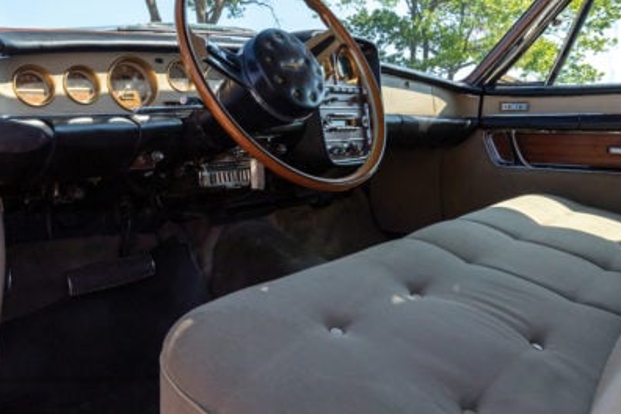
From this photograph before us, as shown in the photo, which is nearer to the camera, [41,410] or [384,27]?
[41,410]

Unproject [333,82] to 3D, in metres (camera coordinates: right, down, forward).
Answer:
(0.07, -0.40, 1.63)

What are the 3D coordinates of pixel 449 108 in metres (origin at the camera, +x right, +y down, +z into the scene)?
(0.63, -0.46, 2.41)

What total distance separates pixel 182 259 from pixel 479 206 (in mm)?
1359

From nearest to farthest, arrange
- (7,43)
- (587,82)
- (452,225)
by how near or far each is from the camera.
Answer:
(7,43) → (452,225) → (587,82)

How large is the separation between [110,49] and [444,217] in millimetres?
1774

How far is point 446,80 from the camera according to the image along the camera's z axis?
241cm

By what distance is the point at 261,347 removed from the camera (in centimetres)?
80

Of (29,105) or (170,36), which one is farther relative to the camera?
(170,36)

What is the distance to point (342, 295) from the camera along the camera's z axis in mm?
982

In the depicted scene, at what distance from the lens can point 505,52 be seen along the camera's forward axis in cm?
244

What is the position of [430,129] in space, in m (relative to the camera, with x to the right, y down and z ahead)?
(0.51, -0.34, 2.23)

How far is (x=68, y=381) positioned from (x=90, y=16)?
1.11 metres

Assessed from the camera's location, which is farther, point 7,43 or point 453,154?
point 453,154

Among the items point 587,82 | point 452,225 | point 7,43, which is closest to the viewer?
point 7,43

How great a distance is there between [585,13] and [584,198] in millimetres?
879

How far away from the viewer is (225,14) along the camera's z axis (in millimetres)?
1747

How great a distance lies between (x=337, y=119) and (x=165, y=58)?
556 mm

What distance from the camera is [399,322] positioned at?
921 millimetres

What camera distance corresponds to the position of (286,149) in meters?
1.56

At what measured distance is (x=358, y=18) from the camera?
2155 millimetres

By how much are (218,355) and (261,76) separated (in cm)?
64

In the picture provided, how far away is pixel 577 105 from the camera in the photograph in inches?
85.4
